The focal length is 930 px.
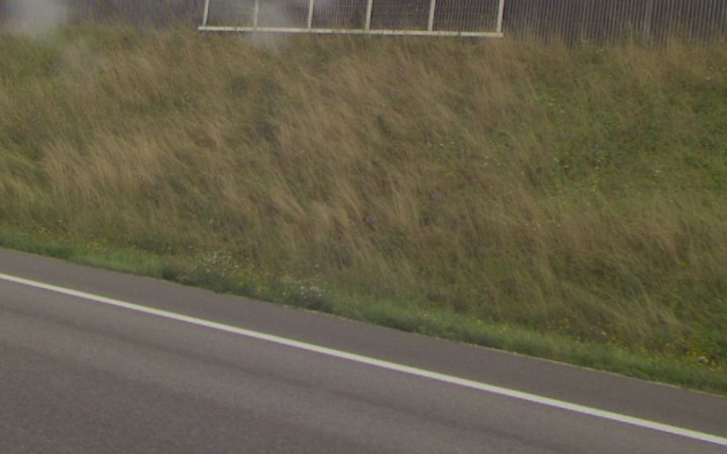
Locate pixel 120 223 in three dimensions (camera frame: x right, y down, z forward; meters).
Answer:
(-5.44, -0.08, 20.44)

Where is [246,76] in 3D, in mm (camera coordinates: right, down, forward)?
(-3298, -4048, 25851)

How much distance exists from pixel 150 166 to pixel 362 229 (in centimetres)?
661

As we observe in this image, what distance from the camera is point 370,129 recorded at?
22.3 meters

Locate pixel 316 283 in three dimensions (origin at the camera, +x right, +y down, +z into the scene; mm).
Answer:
(-878, 994, 17215)

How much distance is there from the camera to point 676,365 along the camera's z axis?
12.6 meters

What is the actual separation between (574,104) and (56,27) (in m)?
19.7

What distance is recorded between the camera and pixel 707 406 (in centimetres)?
982

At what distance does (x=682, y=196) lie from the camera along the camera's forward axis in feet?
57.9

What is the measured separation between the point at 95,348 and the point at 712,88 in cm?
1656

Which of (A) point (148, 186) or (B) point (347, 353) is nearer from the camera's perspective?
(B) point (347, 353)

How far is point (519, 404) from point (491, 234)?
953 cm

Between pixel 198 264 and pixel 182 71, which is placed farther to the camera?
pixel 182 71

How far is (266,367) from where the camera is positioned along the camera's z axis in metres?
8.42

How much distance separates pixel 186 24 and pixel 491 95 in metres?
11.5

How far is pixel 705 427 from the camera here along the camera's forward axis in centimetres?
862

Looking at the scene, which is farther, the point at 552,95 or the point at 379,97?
the point at 379,97

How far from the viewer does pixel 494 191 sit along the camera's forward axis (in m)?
18.9

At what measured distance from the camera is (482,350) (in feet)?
38.6

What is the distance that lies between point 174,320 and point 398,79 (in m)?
15.0

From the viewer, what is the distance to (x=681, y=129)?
19.9m

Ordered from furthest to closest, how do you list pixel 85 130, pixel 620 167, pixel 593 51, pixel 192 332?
pixel 85 130 > pixel 593 51 > pixel 620 167 > pixel 192 332

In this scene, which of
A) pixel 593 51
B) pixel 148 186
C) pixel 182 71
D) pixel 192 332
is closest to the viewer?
pixel 192 332
